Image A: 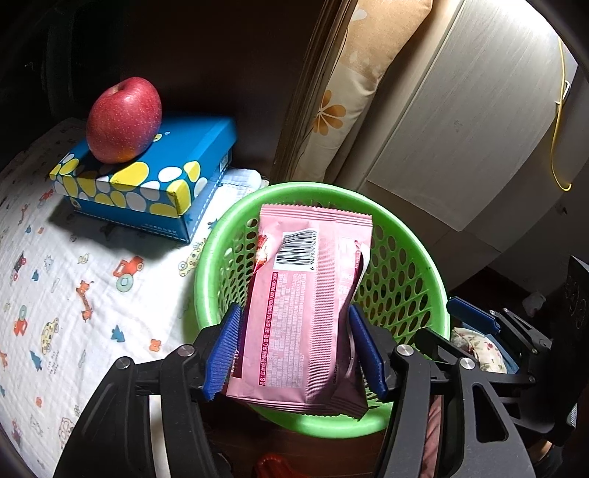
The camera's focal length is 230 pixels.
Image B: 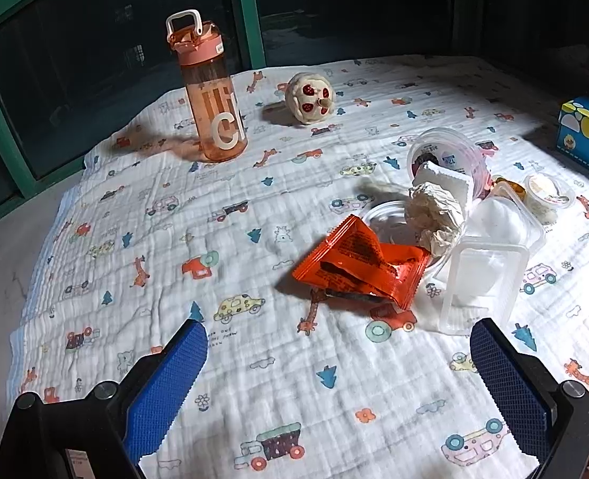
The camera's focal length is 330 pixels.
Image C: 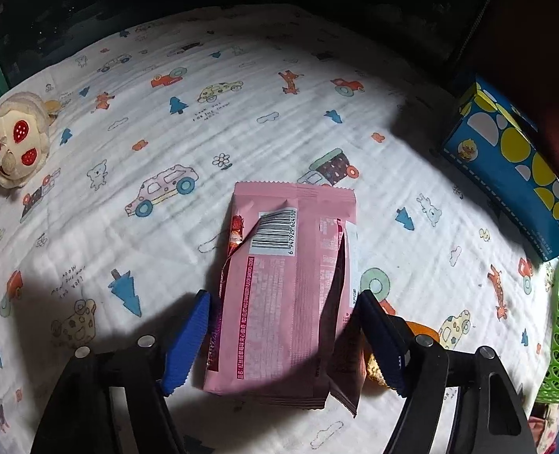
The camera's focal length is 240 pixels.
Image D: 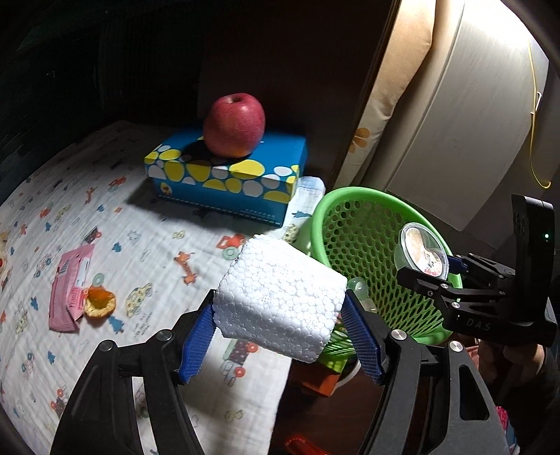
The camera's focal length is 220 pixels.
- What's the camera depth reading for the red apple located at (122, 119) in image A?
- Looking through the camera, the red apple located at (122, 119) in image A is about 0.130 meters away.
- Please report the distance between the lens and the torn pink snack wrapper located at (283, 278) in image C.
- Along the camera's viewing axis, the torn pink snack wrapper located at (283, 278) in image C is 0.112 meters out.
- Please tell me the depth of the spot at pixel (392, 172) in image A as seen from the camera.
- The depth of the spot at pixel (392, 172) in image A is 0.506 meters.
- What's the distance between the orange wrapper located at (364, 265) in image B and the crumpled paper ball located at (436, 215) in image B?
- The estimated distance from the crumpled paper ball located at (436, 215) in image B to the orange wrapper located at (364, 265) in image B is 0.078 meters.
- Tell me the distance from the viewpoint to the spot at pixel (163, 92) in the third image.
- The depth of the spot at pixel (163, 92) in the third image is 0.194 meters.
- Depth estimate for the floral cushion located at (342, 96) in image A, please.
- The estimated depth of the floral cushion located at (342, 96) in image A from the camera is 0.451 meters.
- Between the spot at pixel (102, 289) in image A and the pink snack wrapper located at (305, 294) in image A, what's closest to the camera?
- The nearer to the camera, of the spot at pixel (102, 289) in image A and the pink snack wrapper located at (305, 294) in image A, is the pink snack wrapper located at (305, 294) in image A.
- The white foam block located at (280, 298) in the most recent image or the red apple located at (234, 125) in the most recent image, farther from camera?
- Measured from the camera, the farther of the white foam block located at (280, 298) in the most recent image and the red apple located at (234, 125) in the most recent image is the red apple.
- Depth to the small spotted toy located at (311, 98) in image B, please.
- The estimated depth of the small spotted toy located at (311, 98) in image B from the camera is 0.490 meters.
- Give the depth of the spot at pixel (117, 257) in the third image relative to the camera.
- The depth at the spot at pixel (117, 257) in the third image is 0.122 meters.
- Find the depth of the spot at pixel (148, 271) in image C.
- The spot at pixel (148, 271) in image C sits 0.122 meters from the camera.
